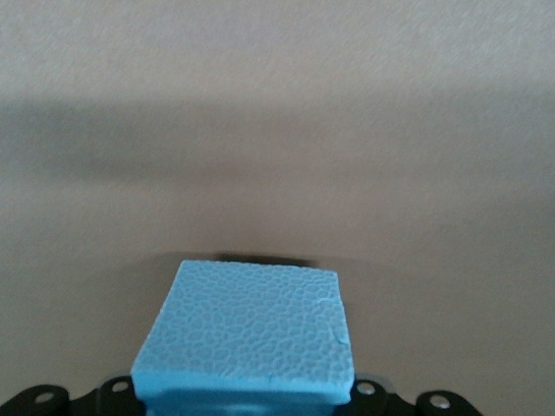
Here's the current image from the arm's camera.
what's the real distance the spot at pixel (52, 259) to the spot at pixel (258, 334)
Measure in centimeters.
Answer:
9.7
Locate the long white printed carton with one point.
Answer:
not in the image
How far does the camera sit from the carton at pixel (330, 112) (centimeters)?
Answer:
no carton visible
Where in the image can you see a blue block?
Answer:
(243, 337)
